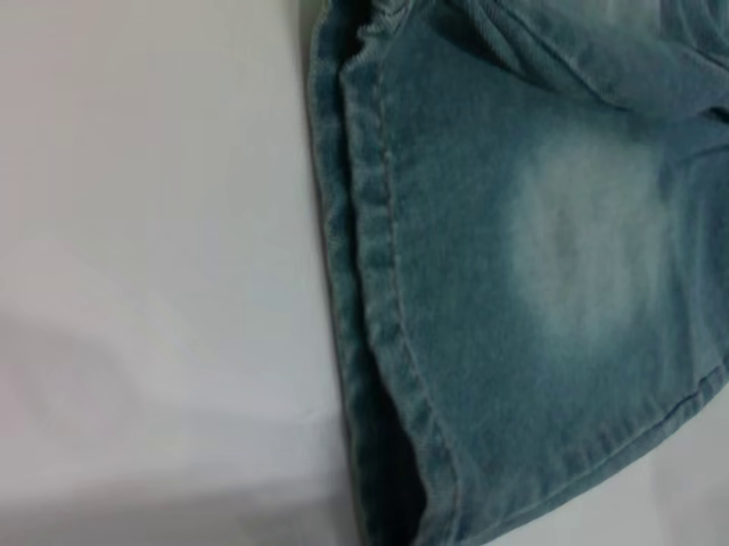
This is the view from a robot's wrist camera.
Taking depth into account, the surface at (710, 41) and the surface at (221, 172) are 386 mm apart.
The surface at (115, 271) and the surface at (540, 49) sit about 164 mm from each other.
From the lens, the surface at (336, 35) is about 176 mm away.
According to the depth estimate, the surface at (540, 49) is 234 mm from the camera.
